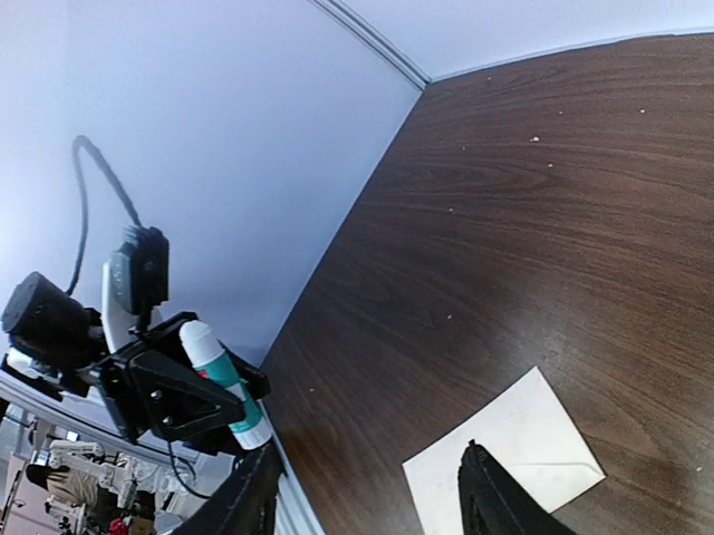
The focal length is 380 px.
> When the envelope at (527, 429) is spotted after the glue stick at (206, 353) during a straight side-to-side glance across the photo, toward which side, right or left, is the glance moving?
Right.
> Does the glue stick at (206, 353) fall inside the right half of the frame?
No.
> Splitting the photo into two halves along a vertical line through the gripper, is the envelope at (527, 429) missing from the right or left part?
Left.
